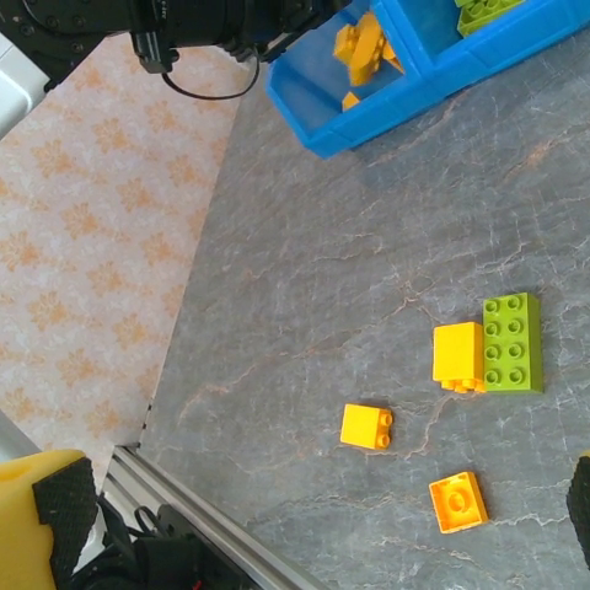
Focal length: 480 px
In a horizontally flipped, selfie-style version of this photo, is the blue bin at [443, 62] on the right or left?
left
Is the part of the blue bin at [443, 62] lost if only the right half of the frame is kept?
no
